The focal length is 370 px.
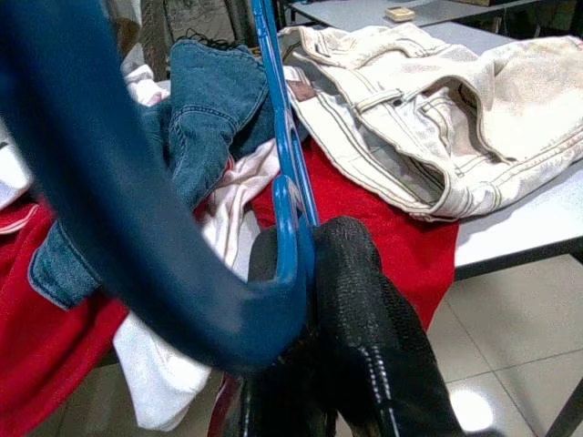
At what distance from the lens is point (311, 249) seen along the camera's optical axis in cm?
7.5

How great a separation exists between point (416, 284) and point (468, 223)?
7.8 centimetres

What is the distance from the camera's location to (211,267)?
49 mm

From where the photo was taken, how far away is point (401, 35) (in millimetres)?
447

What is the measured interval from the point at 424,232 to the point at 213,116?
198 millimetres

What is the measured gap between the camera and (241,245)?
27.4cm

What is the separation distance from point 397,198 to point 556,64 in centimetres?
23.6

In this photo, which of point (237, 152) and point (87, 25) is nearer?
point (87, 25)

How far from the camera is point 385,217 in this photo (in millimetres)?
285

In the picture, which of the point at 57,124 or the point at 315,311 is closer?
the point at 57,124

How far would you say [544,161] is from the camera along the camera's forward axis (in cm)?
32.0

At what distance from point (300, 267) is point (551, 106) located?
0.399 metres

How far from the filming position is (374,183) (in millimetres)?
299

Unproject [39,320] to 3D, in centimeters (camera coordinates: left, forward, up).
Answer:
(14.5, 21.3, -6.1)

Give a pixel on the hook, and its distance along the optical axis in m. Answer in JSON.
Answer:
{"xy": [137, 247], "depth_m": 0.040}

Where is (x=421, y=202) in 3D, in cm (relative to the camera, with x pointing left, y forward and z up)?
(-10.0, 28.5, 1.0)

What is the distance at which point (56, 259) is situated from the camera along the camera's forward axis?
8.26 inches

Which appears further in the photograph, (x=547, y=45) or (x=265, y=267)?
(x=547, y=45)
